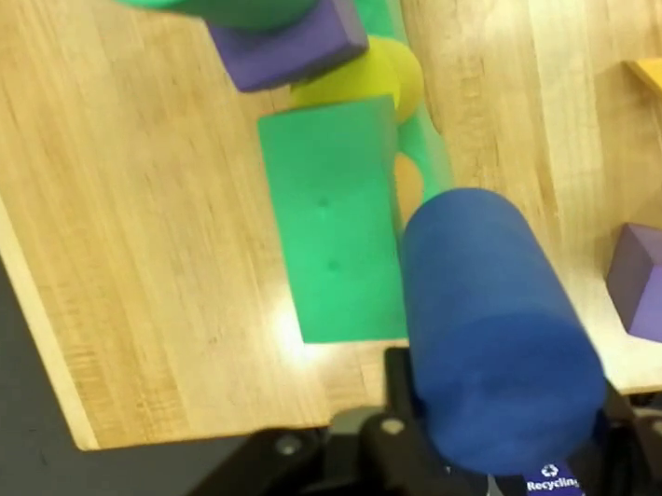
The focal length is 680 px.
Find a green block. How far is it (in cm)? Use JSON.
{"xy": [329, 144], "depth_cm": 20.1}
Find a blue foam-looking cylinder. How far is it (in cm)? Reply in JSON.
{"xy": [503, 354], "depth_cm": 14.3}
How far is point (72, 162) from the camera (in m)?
0.433
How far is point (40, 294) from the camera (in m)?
0.473
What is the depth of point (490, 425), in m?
0.146
